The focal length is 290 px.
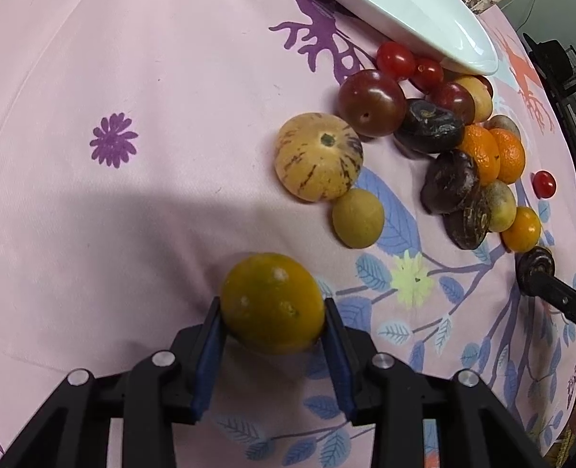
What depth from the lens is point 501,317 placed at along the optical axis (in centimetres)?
18.6

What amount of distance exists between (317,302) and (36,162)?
14.6 centimetres

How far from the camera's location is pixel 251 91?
0.15 metres

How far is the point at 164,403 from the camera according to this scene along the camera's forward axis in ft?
0.20

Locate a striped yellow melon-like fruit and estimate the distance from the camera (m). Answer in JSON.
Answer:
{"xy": [318, 156], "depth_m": 0.118}

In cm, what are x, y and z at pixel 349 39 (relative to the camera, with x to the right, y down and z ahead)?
(4.8, -14.6, 18.2)

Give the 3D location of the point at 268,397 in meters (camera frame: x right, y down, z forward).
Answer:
(-0.008, 0.076, 0.120)

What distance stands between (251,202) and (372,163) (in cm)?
7.8

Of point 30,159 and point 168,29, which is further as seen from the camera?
point 168,29

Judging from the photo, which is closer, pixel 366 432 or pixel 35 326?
pixel 35 326

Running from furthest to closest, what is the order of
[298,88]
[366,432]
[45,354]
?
[298,88], [366,432], [45,354]

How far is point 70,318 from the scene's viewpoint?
0.319 ft

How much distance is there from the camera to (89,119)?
11.3cm

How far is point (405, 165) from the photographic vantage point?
175mm

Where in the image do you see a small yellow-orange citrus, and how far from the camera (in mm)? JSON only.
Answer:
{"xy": [272, 302], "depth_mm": 95}

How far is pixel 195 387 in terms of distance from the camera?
6.9cm

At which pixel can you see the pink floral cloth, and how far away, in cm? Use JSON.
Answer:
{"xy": [129, 213], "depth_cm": 11.5}

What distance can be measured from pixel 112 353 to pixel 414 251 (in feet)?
0.55

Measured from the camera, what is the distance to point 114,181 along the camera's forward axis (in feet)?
0.37

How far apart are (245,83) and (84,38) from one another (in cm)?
11.1
